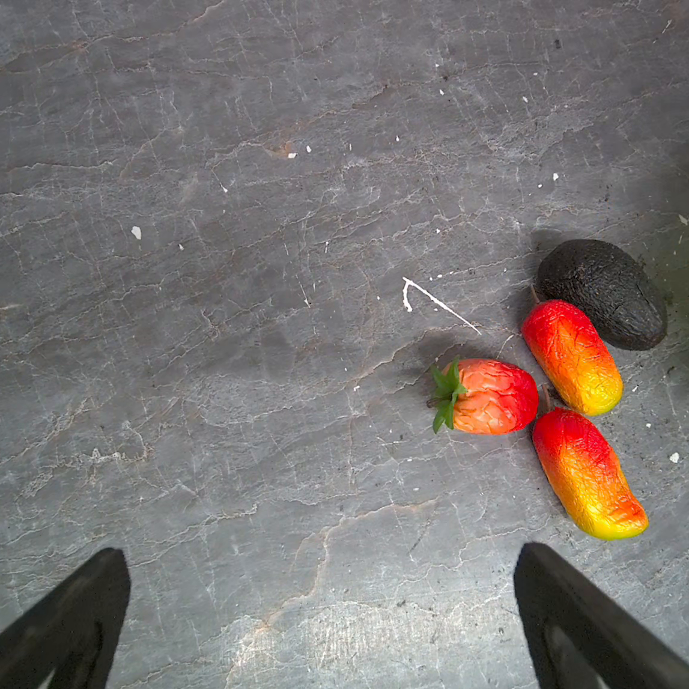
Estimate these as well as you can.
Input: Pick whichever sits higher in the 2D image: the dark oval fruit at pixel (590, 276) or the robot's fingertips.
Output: The dark oval fruit at pixel (590, 276)
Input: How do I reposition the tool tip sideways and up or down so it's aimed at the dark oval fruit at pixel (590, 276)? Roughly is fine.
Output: 192 mm right, 0 mm up
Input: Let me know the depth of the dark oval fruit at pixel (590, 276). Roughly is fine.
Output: Around 285 mm
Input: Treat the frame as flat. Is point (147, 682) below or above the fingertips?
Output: Below
